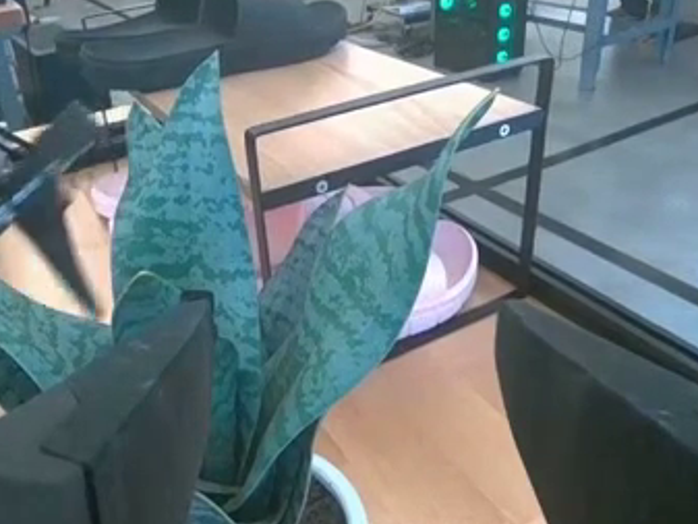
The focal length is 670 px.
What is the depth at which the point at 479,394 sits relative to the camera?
0.43 meters

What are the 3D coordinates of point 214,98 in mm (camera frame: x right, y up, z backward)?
(-43, 52, -210)

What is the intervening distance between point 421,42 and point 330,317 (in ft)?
12.80

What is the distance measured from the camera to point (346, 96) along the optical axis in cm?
47.3

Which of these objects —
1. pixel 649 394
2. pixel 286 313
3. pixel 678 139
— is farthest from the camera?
pixel 678 139

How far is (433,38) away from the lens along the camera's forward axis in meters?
3.70

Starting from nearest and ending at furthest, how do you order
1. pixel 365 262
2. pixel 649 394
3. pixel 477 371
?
pixel 649 394, pixel 365 262, pixel 477 371

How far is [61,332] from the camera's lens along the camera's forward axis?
0.670 ft

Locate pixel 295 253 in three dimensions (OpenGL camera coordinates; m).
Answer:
(-0.020, 0.003, -0.244)

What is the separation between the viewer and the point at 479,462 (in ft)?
1.25

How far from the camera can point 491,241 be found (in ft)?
1.79

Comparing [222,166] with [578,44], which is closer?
[222,166]

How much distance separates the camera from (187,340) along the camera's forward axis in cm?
9.1

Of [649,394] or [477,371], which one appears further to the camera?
[477,371]

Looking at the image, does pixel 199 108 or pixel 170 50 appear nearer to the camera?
pixel 199 108

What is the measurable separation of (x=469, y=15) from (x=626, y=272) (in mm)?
1918

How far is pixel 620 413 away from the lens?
0.256ft

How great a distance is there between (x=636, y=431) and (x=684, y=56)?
4.13 metres

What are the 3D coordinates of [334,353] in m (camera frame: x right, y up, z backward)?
(-0.005, -0.026, -0.194)

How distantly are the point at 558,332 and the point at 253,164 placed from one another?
270 mm

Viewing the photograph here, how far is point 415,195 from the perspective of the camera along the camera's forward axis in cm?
18.5

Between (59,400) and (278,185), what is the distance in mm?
294
